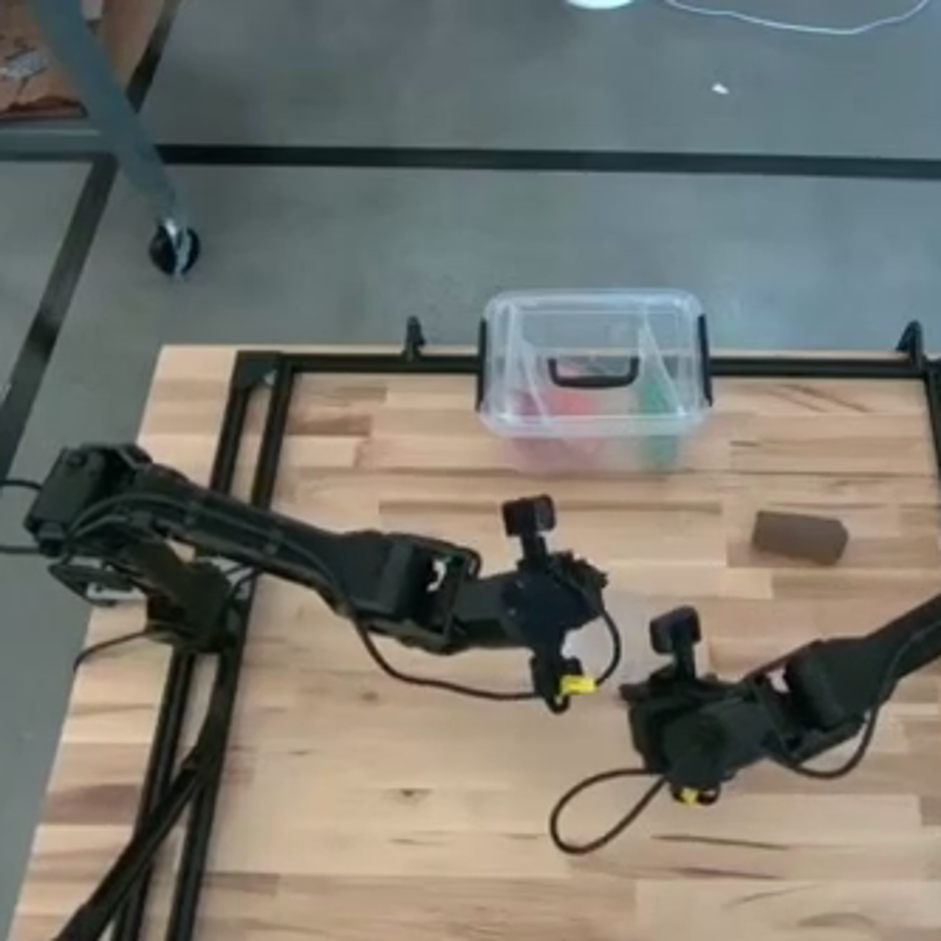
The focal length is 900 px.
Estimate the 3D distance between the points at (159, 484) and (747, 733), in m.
0.483
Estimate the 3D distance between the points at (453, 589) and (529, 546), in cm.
12.5
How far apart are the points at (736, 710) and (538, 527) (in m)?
0.234
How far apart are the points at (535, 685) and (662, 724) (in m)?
0.124
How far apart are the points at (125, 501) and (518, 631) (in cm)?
29.9
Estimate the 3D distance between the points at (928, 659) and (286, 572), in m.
0.496
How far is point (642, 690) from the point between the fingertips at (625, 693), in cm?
4.3
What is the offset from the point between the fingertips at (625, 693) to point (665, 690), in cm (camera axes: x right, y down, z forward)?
3.6, -1.8, -7.3
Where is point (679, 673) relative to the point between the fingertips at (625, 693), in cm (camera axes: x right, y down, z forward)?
5.0, -3.3, -6.8
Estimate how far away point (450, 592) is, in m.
0.709
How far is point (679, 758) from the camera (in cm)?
74.1
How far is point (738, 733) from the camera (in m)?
0.707
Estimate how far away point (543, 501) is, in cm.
80.6
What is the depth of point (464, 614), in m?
0.707
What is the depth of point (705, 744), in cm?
72.4
